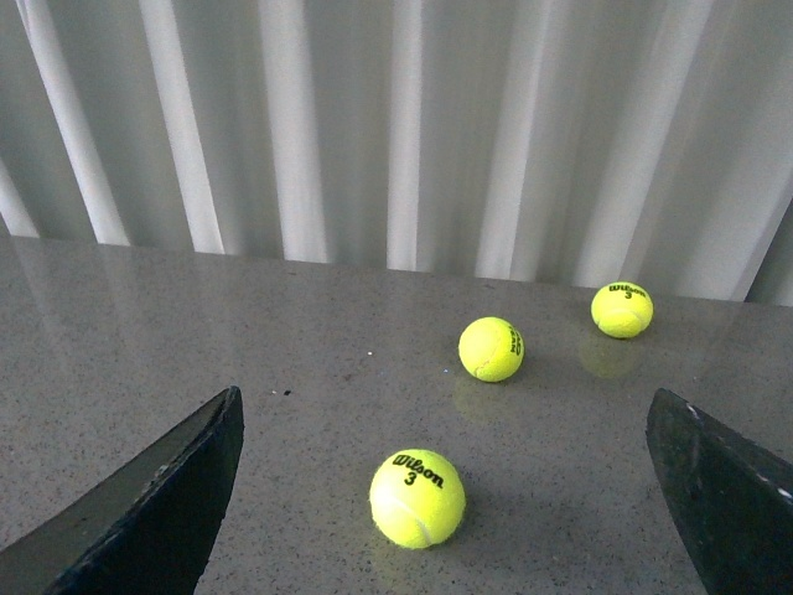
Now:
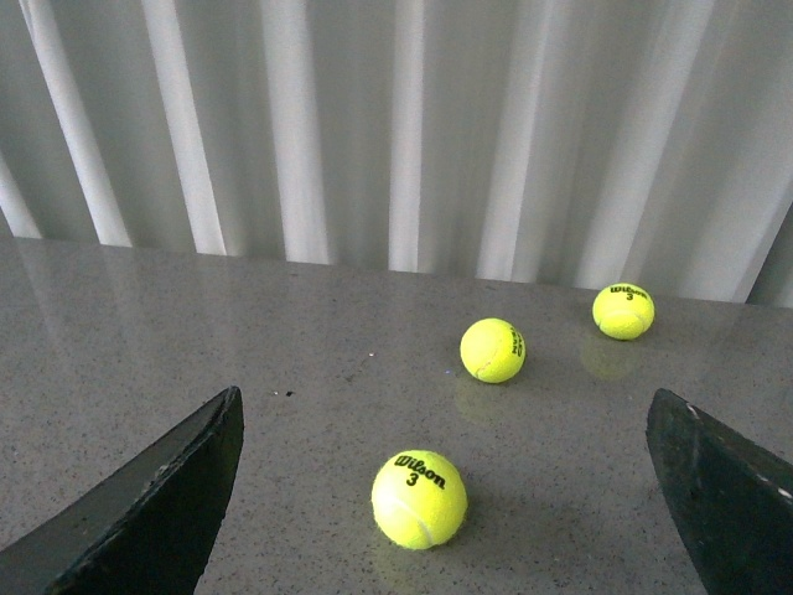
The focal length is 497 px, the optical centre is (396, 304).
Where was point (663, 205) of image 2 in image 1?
[662, 203]
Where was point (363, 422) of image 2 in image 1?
[361, 421]
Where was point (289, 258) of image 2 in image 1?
[287, 257]
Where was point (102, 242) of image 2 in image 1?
[99, 241]
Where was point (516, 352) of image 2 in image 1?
[514, 351]
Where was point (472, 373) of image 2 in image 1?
[471, 372]
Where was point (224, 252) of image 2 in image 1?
[222, 251]
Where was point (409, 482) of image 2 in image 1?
[407, 481]
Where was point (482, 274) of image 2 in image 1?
[481, 273]
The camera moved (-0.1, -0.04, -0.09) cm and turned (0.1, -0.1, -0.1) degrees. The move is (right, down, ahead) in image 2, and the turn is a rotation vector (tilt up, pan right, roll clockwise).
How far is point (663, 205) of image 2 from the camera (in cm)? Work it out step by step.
Match in image 1: (662, 203)
Lens distortion: small
With the camera's turn undone = (662, 203) rotated by (-0.1, 0.1, 0.1) degrees = (663, 204)
Shift in y = 204 - 205 = -1 px, too small to triangulate
Depth by eye ≈ 63.9 cm
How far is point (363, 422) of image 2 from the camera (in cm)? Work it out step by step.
Match in image 1: (361, 421)
Lens distortion: small
With the camera's turn undone = (361, 421) rotated by (-0.1, 0.1, 0.1) degrees = (362, 422)
Shift in x = 362 - 363 = -1 px, too small to triangulate
Depth by eye ≈ 46.1 cm
